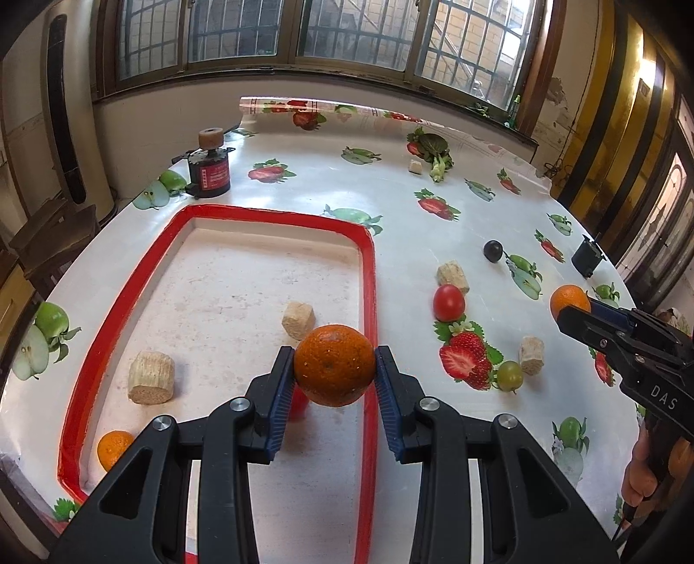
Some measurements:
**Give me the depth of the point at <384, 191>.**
39.1 centimeters

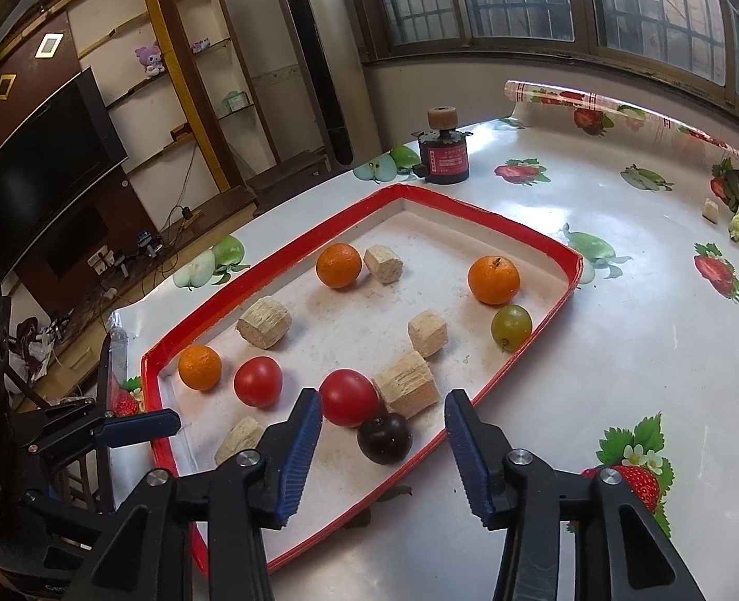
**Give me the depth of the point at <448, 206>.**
27.3 centimeters

